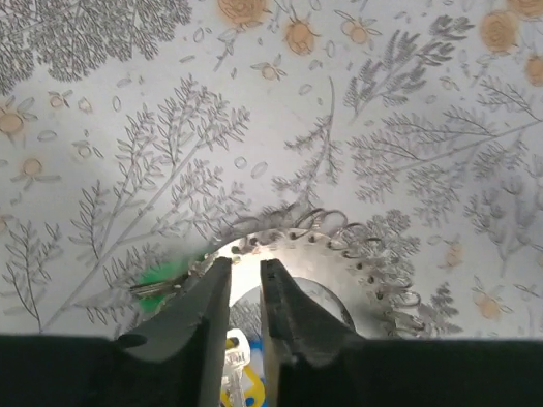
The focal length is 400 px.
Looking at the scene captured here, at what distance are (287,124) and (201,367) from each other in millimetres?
168

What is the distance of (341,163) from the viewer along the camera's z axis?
0.24 meters

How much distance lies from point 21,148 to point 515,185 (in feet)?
0.99

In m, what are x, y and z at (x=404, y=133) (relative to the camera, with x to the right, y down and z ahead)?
(0.083, -0.043, 0.256)

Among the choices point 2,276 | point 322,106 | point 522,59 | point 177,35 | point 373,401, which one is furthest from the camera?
point 522,59

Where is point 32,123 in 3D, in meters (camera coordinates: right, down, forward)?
(-0.121, -0.041, 0.198)

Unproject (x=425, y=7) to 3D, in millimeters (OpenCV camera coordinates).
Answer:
(99, -126, 266)

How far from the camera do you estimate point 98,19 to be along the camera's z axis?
0.21 metres

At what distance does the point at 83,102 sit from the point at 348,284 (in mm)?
178

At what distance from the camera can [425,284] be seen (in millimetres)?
253

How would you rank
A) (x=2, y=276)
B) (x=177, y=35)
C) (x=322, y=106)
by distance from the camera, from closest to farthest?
(x=2, y=276)
(x=177, y=35)
(x=322, y=106)

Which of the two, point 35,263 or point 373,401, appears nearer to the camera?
point 373,401

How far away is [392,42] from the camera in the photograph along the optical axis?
257mm

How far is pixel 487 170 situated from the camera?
0.888ft

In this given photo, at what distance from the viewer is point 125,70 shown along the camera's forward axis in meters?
0.21

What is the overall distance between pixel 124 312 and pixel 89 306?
1.8 cm

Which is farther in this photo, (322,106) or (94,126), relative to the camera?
(322,106)

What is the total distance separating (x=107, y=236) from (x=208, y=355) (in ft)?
0.40

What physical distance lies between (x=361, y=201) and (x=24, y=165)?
0.608 feet

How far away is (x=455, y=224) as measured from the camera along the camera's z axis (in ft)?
0.86

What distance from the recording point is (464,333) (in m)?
0.26

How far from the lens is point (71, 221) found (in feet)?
0.66
